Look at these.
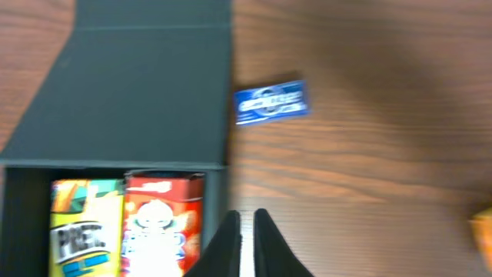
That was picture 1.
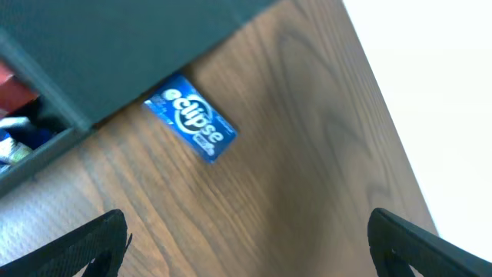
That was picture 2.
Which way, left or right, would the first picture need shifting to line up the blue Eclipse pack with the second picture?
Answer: left
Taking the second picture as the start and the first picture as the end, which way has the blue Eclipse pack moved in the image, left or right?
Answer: right
